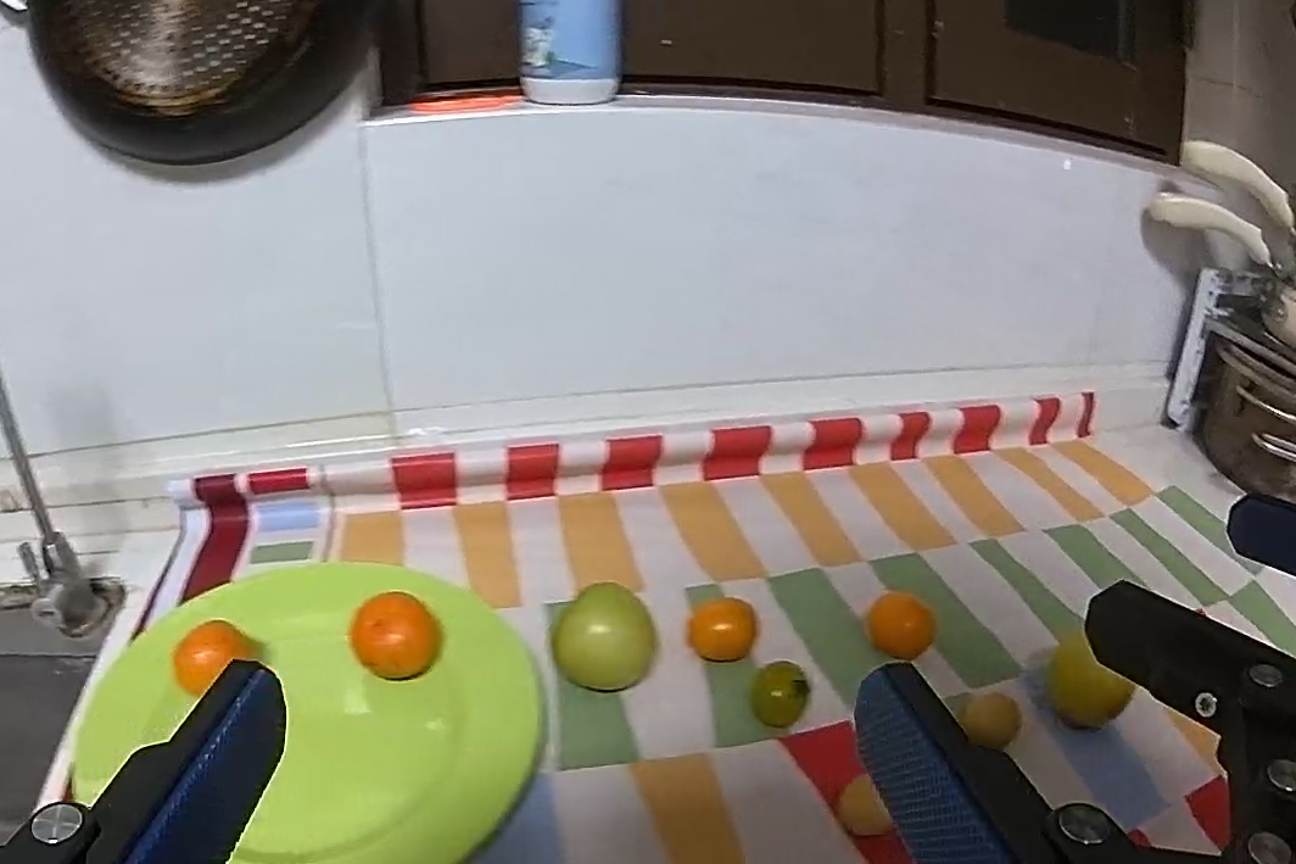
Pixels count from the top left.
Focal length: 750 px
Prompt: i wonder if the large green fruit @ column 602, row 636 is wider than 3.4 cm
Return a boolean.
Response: True

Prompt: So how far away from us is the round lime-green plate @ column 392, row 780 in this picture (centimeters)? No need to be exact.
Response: The round lime-green plate @ column 392, row 780 appears at a camera distance of 29 cm.

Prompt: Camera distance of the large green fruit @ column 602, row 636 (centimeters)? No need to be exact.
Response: From the look of it, the large green fruit @ column 602, row 636 is 32 cm from the camera.

